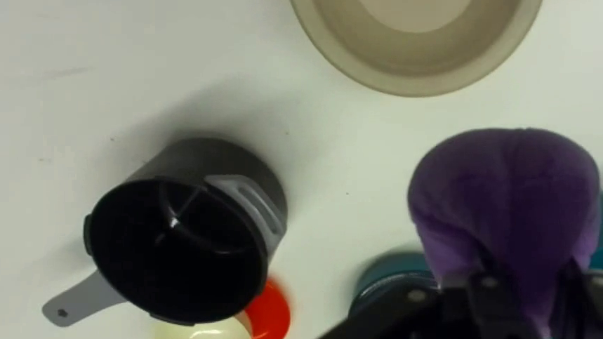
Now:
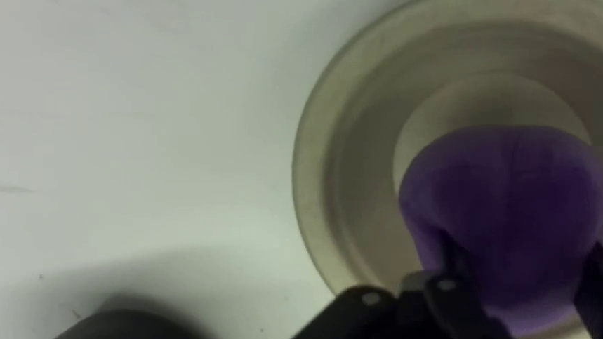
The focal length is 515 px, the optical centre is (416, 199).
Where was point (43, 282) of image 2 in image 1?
[114, 143]
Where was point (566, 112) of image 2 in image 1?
out of view
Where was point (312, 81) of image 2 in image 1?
out of view
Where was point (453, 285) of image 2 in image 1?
on the gripper
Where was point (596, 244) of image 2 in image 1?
on the gripper
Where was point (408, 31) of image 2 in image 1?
out of view
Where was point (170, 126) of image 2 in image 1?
out of view
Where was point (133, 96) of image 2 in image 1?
out of view
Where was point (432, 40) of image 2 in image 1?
out of view
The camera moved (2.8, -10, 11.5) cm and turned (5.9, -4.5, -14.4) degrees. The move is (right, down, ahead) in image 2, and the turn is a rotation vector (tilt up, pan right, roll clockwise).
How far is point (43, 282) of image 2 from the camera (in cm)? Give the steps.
In image 1: (114, 143)
Lens distortion: small
With the camera's turn undone = (114, 143) rotated by (-5.9, 4.5, 14.4) degrees = (184, 132)
Shift in y = 132 - 282 = -150 px
Pixels from centre = 132 - 199 = -67 px
Depth = (focal length × move down - pixels from centre × move ahead) / shift = (515 × (-10) - (-67) × 11.5) / (-150) = (-5150 - (-770.5)) / (-150) = -4379.5 / (-150) = 29.2 cm
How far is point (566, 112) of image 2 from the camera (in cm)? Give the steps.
In image 1: out of view, so can't triangulate
Depth ≈ 21.3 cm
